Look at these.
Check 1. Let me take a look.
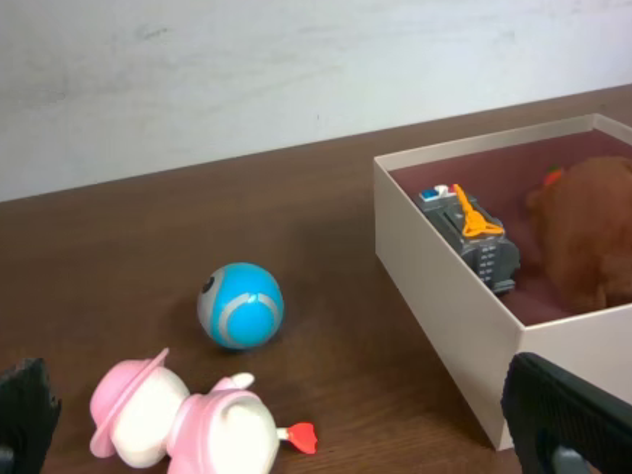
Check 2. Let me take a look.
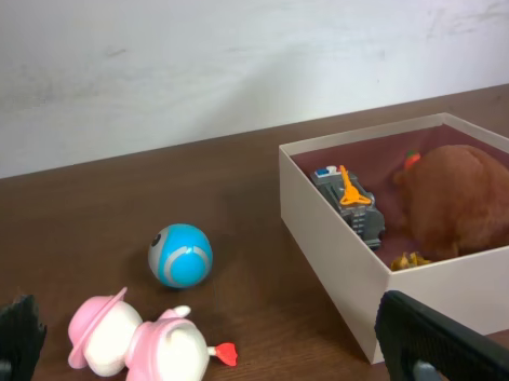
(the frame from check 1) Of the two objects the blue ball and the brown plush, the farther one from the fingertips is the brown plush.
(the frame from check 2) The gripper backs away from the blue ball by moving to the right.
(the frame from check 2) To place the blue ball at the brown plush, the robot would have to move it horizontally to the right in the image.
